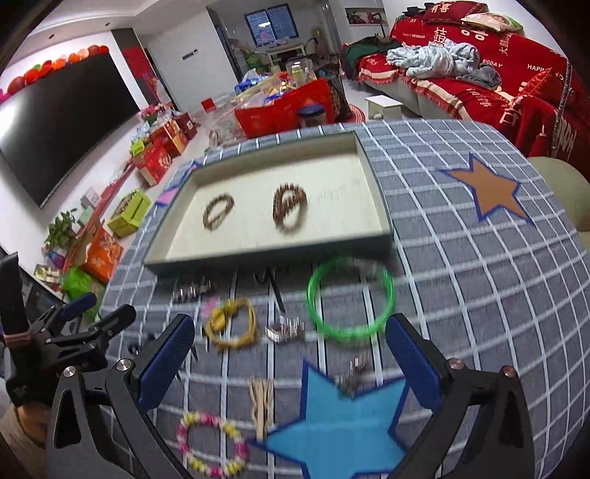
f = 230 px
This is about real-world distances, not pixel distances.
The estimated distance from pixel (x=367, y=399) to pixel (x=135, y=314) is 213 mm.
Of pixel (x=367, y=399) and pixel (x=323, y=59), the shallower in depth is pixel (x=367, y=399).
The camera is separated from pixel (x=135, y=314) by 172 mm.
